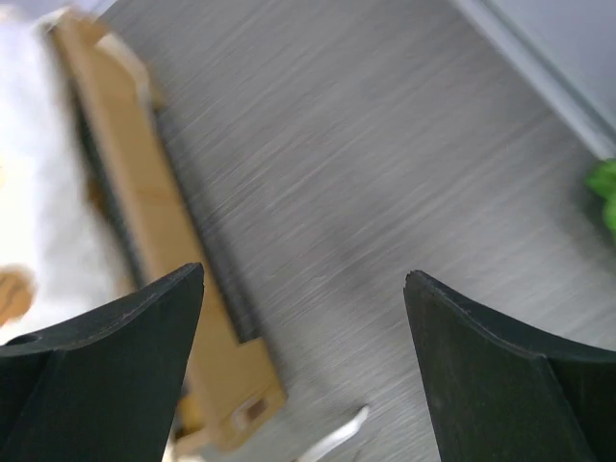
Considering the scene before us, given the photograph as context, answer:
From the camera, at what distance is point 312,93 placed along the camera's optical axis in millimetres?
364

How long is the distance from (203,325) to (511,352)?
0.241 metres

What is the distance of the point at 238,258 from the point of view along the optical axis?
1.196 ft

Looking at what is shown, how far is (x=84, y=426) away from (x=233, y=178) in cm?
31.7

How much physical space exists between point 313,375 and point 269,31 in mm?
341

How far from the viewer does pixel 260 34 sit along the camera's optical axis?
0.388 metres

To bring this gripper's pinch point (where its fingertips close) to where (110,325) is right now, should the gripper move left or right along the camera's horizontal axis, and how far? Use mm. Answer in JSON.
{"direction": "left", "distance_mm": 43}

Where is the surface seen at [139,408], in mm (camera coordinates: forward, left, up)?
(96, 44, -46)

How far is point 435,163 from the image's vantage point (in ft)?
1.070

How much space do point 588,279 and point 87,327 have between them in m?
0.334

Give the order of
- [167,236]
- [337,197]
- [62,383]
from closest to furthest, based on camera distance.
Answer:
[62,383] < [167,236] < [337,197]

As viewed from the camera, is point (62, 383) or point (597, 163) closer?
point (62, 383)

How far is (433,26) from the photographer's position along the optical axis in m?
0.341

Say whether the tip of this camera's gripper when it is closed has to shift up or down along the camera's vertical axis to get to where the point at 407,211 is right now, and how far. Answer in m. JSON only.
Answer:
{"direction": "up", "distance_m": 0.035}

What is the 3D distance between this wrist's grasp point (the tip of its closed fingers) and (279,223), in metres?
0.211

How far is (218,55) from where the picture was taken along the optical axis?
0.398 meters

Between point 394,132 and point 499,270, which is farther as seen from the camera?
point 394,132

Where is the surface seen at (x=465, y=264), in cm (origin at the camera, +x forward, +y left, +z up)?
(31.1, -12.9, -2.8)

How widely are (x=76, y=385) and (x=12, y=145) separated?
0.261m

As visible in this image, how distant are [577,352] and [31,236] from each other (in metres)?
0.283

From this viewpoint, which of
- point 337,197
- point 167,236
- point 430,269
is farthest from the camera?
point 337,197

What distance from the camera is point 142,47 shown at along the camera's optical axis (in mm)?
427

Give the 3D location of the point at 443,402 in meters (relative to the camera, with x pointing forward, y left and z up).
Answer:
(0.109, -0.039, -0.050)

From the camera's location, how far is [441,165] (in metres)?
0.325

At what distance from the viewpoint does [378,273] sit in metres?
0.328

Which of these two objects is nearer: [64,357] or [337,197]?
[64,357]

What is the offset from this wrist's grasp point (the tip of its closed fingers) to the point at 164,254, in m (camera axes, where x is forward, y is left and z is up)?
(0.127, 0.104, 0.000)
